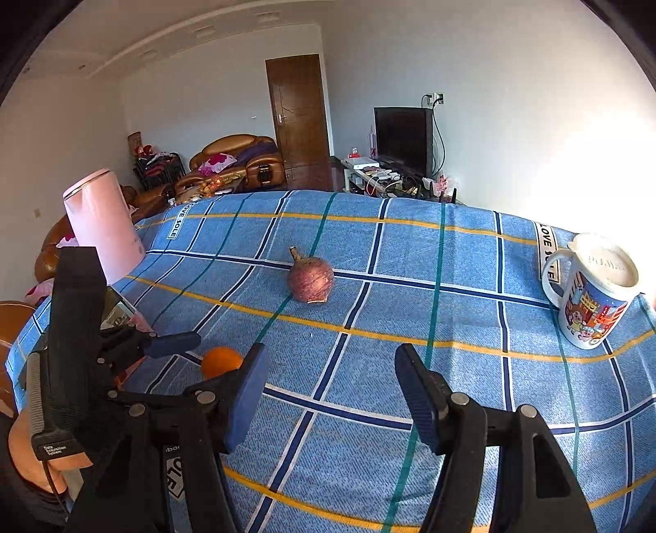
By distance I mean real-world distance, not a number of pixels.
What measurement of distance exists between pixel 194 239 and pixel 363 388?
372 millimetres

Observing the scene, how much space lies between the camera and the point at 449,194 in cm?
120.0

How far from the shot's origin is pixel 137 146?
2786mm

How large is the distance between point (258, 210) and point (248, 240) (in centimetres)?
5.3

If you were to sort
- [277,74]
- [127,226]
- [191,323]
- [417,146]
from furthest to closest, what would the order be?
[277,74]
[417,146]
[127,226]
[191,323]

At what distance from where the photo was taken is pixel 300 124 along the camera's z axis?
3.656 m

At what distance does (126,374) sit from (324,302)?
0.799ft

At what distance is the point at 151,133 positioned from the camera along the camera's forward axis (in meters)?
2.870

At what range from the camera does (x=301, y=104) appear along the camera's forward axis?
11.298 ft

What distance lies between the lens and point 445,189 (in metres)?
1.246

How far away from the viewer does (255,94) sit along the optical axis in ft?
10.198

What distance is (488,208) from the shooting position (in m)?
1.099

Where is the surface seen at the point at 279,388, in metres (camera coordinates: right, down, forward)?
(-0.043, 0.087, 0.192)

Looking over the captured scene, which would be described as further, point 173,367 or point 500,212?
point 500,212

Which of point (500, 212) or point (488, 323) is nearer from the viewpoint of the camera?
point (488, 323)

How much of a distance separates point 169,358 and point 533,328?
38.4 centimetres

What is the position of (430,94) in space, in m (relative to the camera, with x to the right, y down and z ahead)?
(0.624, -1.181, 1.171)
